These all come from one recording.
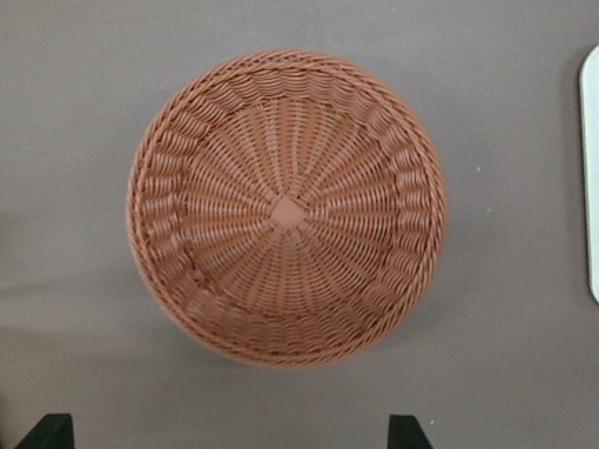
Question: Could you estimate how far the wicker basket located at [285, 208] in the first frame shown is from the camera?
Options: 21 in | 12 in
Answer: 21 in

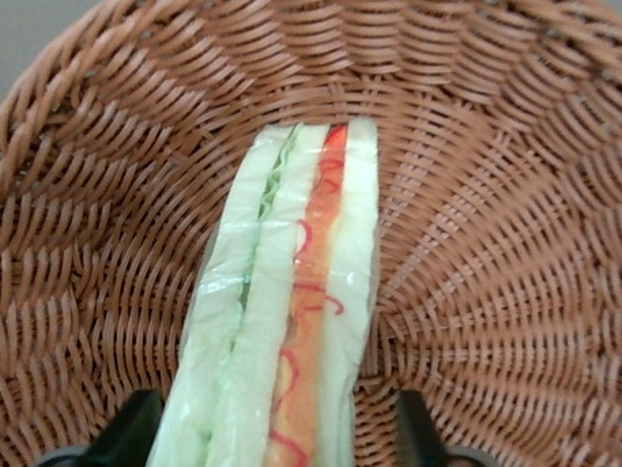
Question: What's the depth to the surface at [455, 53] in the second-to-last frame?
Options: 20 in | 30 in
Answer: 20 in

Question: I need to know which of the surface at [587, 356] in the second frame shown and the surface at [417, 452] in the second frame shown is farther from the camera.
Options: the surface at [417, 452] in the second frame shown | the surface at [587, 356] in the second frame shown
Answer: the surface at [587, 356] in the second frame shown

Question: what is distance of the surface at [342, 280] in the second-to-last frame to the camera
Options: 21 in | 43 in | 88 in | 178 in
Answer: 21 in

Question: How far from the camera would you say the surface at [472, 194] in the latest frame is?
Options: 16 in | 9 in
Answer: 9 in

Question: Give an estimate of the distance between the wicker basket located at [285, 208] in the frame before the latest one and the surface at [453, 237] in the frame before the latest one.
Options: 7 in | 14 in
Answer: 7 in

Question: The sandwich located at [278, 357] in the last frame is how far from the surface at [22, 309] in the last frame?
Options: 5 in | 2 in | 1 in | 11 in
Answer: 5 in

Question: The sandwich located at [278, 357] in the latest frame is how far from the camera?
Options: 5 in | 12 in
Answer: 5 in

